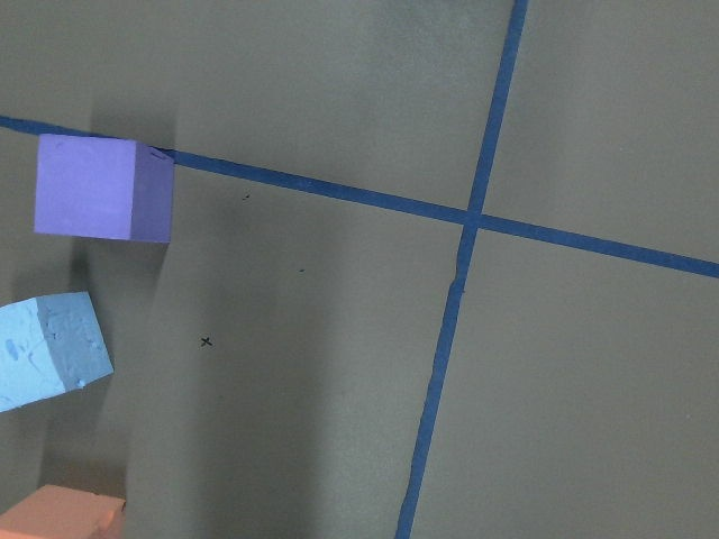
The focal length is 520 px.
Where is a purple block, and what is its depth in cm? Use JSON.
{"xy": [103, 188], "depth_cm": 30.6}
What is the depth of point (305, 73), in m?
0.362
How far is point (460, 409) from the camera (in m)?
0.363
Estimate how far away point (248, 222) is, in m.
0.364
